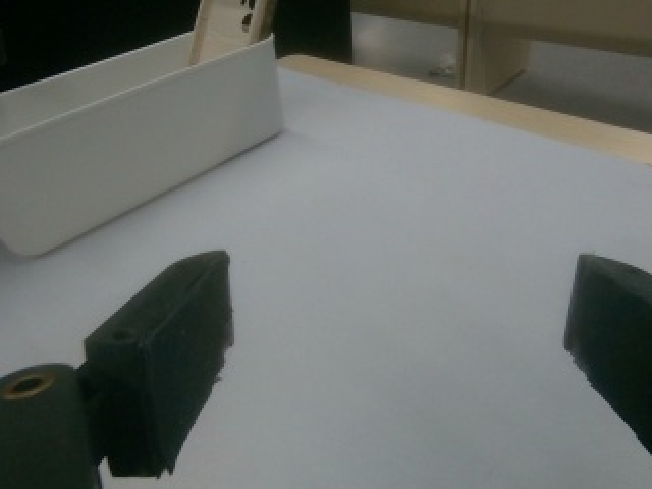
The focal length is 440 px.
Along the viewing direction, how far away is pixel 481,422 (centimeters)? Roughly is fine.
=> Around 21 centimeters.
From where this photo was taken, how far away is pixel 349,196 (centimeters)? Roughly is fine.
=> The camera is 36 centimeters from pixel 349,196.
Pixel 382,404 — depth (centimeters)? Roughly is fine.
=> I'd estimate 22 centimeters.
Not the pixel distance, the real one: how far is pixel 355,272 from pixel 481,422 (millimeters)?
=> Close to 126 millimeters.
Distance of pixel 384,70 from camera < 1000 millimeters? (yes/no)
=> No
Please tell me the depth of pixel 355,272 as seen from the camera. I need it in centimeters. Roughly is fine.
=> I'd say 30 centimeters.
